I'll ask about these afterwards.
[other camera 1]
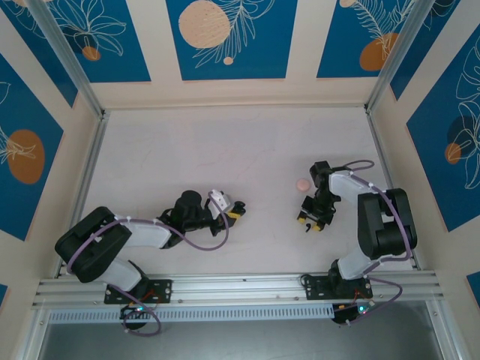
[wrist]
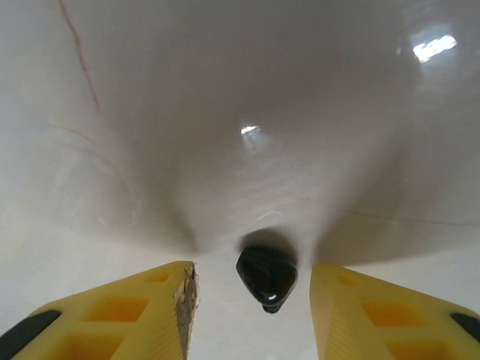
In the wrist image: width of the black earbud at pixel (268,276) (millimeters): 15
